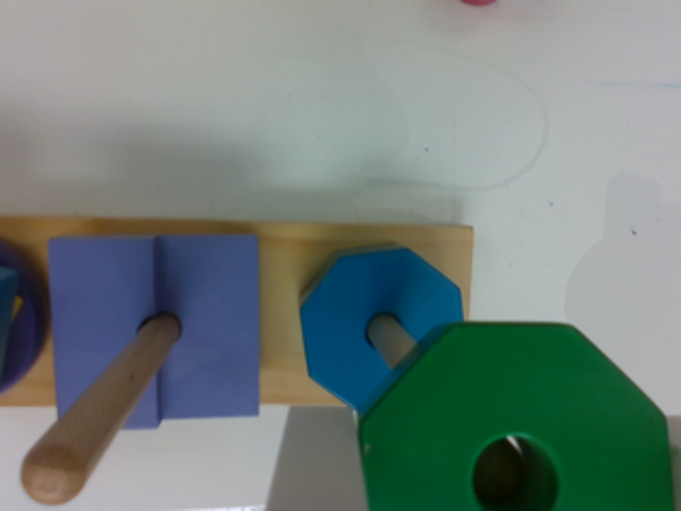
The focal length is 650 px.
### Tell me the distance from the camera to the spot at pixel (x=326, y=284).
10.8 inches

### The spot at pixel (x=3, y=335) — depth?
9.9 inches

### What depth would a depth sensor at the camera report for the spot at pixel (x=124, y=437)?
12.8 inches

